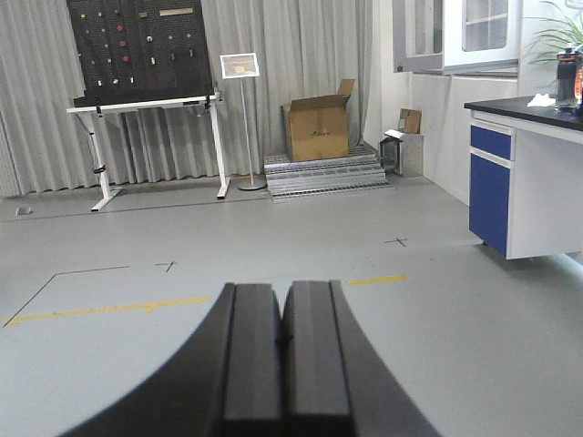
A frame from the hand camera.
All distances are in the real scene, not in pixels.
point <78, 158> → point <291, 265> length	287 cm.
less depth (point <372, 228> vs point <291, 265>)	Point <291, 265>.
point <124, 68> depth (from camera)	346 cm.
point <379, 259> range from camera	235 cm.
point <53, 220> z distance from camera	351 cm.
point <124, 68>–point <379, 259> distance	242 cm.
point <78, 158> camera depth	430 cm.
